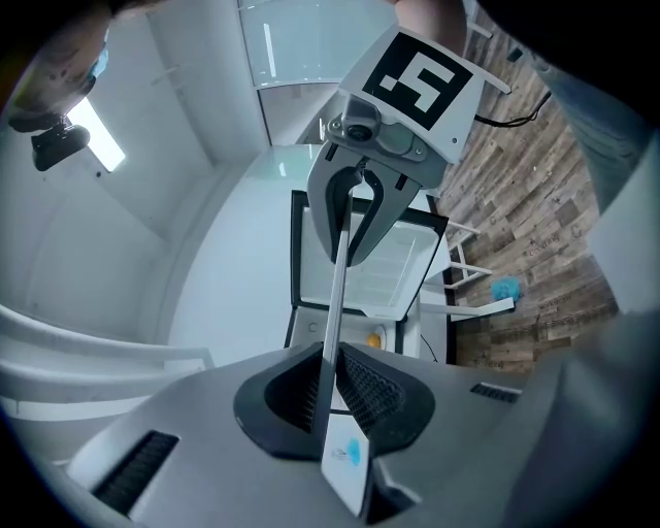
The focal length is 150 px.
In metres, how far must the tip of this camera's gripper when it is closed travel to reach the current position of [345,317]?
0.601

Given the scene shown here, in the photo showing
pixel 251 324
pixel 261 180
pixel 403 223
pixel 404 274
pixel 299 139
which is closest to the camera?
pixel 403 223

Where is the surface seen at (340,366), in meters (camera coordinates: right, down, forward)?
(0.008, 0.069, 0.095)

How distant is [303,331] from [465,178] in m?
1.815

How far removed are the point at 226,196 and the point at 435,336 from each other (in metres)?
2.568

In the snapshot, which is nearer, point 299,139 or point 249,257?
point 249,257

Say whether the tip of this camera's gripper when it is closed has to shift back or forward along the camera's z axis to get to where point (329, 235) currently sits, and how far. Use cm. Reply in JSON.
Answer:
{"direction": "forward", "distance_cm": 4.0}

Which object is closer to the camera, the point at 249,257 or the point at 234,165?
the point at 249,257

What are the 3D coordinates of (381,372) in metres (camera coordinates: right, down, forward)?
(0.025, 0.053, 0.066)

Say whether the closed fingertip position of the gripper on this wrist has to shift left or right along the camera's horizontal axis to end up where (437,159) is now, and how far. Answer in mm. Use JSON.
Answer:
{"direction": "right", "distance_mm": 77}

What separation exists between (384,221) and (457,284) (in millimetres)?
1367

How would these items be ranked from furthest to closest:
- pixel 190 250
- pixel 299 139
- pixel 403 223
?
pixel 299 139
pixel 190 250
pixel 403 223

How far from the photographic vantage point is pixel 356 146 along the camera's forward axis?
0.344ft

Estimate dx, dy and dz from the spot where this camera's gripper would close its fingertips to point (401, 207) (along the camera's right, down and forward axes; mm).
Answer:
(54, -103, 12)

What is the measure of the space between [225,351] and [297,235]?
1174mm

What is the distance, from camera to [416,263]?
1.388 feet

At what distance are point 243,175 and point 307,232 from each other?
201.7 cm

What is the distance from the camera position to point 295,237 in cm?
42.9

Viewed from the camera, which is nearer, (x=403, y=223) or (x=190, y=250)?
(x=403, y=223)

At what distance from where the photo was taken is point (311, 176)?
13.1 cm

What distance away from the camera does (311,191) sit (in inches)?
5.39

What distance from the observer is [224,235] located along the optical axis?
1.360 m

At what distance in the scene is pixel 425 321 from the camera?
106.0 centimetres

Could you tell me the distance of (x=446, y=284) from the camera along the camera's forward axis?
1.147 meters

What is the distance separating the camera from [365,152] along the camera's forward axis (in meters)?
0.107

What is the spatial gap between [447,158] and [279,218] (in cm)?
148.1

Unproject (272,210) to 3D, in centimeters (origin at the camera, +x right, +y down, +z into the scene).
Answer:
(-56.3, -54.5, 144.4)
